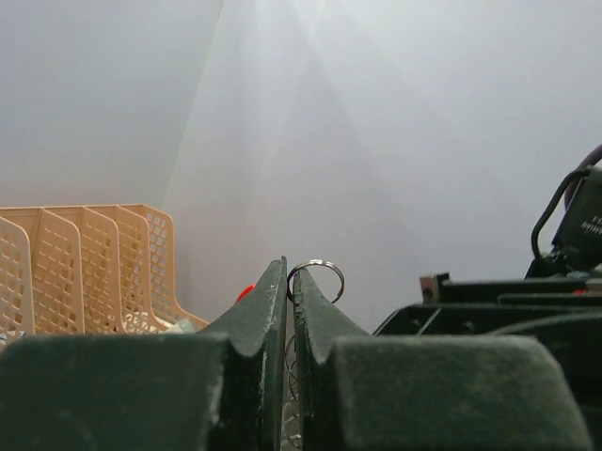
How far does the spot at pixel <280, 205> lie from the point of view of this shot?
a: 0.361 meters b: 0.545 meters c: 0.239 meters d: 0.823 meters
d
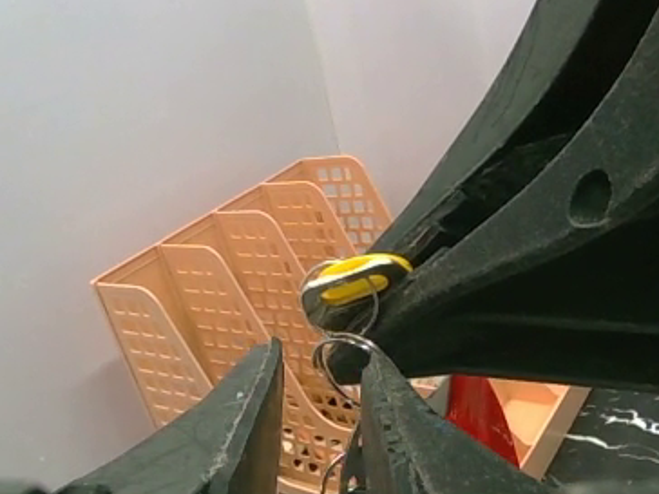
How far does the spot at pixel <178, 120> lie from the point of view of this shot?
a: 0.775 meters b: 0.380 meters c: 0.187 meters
a
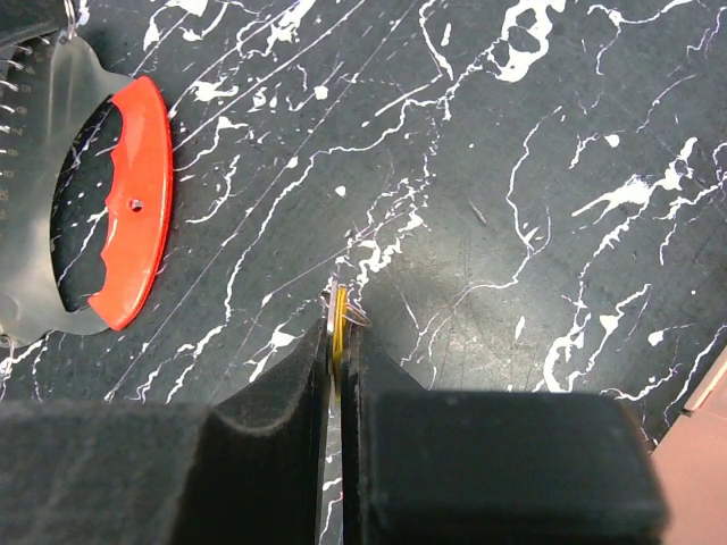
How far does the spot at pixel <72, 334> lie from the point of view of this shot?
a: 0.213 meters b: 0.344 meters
a
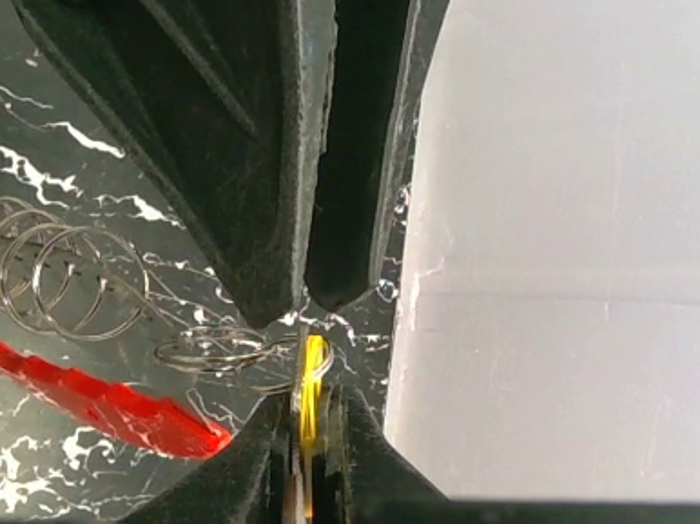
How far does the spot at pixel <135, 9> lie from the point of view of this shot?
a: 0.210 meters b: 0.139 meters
b
